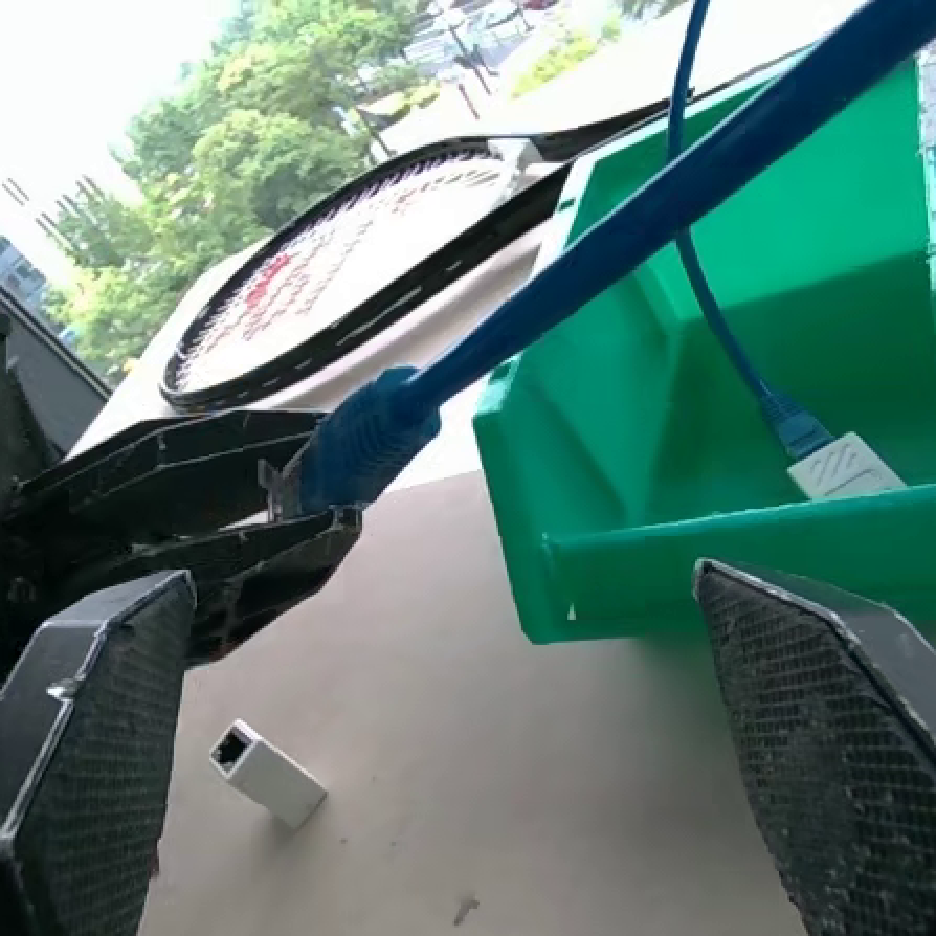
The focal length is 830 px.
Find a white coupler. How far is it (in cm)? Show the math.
Location: (266, 769)
Edges: (218, 739), (313, 812)
Size in the image = sqrt((313 - 218)**2 + (812 - 739)**2) = 120 px
Actual size ~ 3.9 cm
Distance = focal length * actual size / size in the image = 830 * 3.9 / 120 = 27.0 cm
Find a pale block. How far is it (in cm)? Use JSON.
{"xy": [847, 468], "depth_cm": 20.2}
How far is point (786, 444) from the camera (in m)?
0.23
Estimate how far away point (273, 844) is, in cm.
26.9
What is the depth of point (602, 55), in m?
0.61
